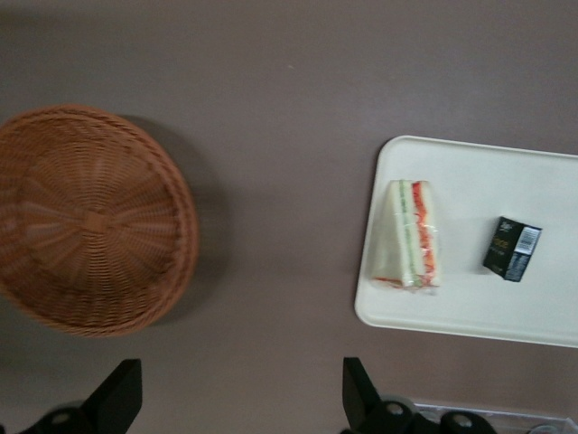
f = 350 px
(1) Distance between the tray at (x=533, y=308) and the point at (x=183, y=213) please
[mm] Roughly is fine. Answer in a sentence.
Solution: The 3D distance between the tray at (x=533, y=308) and the point at (x=183, y=213) comes to 500 mm.
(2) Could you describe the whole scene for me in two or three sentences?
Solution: The view looks down on a plain grey surface with an empty, round brown wicker basket on the left. On the right is a white tray carrying what looks like a wrapped sandwich and a small dark box with a white label. Two black gripper fingers reach in from the bottom, and part of a clear object shows at the lower right.
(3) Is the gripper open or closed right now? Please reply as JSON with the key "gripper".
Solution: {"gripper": "open"}
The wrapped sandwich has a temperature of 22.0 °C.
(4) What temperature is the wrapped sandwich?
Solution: The wrapped sandwich is at 22.0 °C.
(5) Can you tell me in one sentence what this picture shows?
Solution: A wicker basket and a white tray holding a wrapped sandwich and a small dark box sit on a grey surface, with black gripper fingers at the bottom edge.
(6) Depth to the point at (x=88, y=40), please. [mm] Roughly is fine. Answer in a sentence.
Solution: The point at (x=88, y=40) lies at roughly 436 mm from the camera.
